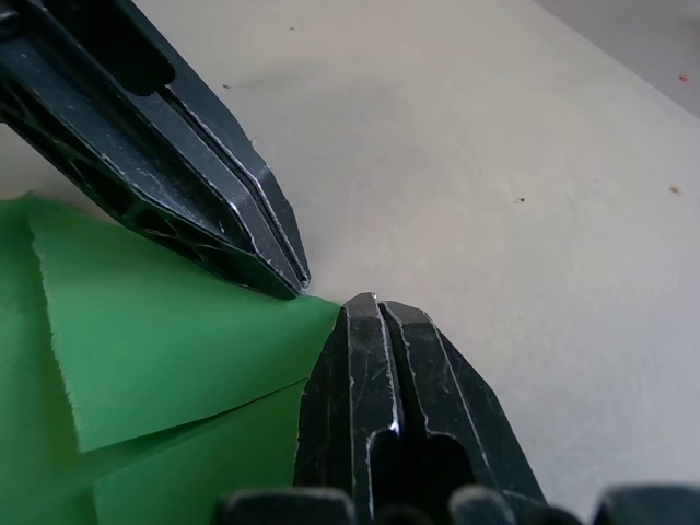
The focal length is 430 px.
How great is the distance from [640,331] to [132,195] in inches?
4.77

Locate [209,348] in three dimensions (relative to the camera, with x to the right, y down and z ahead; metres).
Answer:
(-0.031, 0.019, 0.093)

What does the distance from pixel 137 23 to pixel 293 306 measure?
0.068 m

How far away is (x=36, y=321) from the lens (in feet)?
0.296

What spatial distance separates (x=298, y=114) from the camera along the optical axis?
140mm

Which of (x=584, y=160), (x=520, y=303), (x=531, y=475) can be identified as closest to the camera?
(x=531, y=475)

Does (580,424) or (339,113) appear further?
(339,113)

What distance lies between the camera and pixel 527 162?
5.32 inches

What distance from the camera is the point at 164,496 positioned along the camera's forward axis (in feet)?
0.244

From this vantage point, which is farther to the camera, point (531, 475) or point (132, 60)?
point (132, 60)

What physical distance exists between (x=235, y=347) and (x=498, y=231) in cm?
7.6

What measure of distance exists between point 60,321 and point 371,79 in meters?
0.123

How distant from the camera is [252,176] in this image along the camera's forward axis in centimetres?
9.2

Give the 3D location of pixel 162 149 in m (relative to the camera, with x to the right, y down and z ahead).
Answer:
(-0.037, -0.022, 0.083)

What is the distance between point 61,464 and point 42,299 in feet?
0.119

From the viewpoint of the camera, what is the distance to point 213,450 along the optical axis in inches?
3.18

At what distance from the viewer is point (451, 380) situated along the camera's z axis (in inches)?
2.59

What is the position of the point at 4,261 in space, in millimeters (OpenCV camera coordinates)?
(-78, 1, 95)

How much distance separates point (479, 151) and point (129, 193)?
10.1 centimetres

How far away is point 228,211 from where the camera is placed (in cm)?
8.8

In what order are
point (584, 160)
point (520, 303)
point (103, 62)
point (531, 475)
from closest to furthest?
point (531, 475) → point (103, 62) → point (520, 303) → point (584, 160)

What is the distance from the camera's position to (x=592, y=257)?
0.382ft
